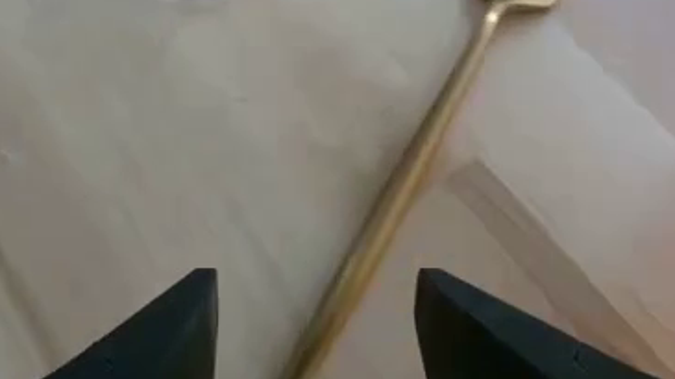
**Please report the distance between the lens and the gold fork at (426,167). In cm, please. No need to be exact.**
17

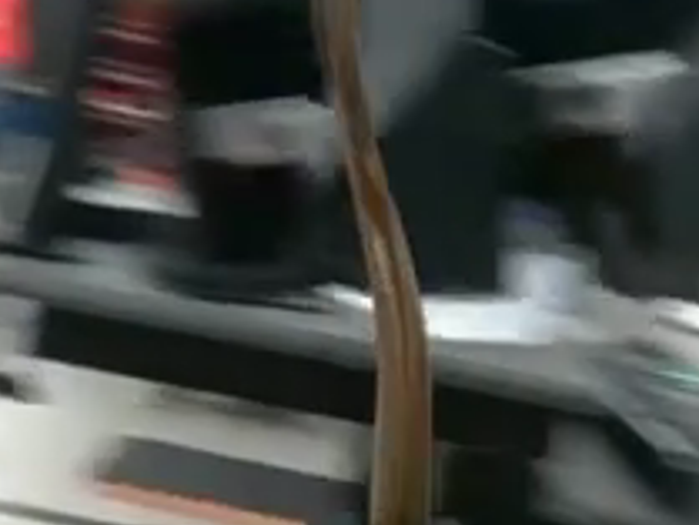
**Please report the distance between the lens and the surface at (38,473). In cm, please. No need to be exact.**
277

